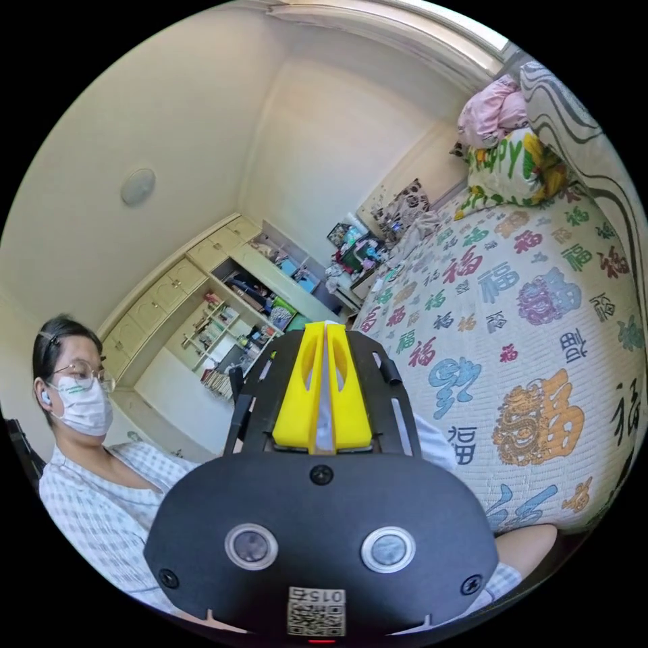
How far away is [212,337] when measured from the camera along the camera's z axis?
3288mm

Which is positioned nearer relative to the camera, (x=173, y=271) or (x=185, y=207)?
(x=185, y=207)

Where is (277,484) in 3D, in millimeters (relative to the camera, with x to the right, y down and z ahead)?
(-14, 44, 42)

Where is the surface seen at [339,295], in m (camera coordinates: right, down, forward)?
(0.233, -0.562, 3.203)

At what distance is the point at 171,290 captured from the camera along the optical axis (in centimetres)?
273.1

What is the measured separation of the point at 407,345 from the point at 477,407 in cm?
46.3

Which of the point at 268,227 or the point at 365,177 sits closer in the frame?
the point at 365,177

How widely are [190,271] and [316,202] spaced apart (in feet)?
8.488

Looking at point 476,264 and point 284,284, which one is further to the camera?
point 284,284

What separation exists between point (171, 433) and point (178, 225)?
3.435m

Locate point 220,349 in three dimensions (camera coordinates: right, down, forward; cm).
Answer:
(-203.0, 39.2, 334.3)

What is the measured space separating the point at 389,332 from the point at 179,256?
378.9cm

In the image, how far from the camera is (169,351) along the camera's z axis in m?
2.951

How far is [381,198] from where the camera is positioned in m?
2.131

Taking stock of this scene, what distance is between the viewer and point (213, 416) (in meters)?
2.921

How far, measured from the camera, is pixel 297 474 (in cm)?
4.5

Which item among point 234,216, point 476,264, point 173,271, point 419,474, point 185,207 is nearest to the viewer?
point 419,474

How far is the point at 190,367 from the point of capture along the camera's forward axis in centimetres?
305.6

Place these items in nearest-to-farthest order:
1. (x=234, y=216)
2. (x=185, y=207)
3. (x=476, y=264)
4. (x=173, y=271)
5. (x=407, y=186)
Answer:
(x=476, y=264) < (x=407, y=186) < (x=185, y=207) < (x=173, y=271) < (x=234, y=216)

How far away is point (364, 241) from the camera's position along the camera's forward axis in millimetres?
2363

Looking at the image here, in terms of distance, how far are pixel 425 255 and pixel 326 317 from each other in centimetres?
254.3

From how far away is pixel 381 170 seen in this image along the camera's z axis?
188.8cm

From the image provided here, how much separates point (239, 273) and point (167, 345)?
6.814ft
